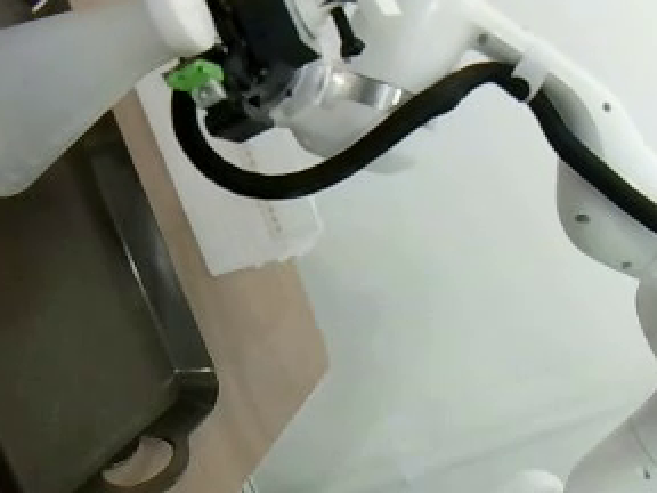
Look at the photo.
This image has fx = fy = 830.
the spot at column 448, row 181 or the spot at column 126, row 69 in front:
The spot at column 126, row 69.
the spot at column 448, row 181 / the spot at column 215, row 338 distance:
105.3 centimeters.
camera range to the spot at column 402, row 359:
184.3 centimeters.
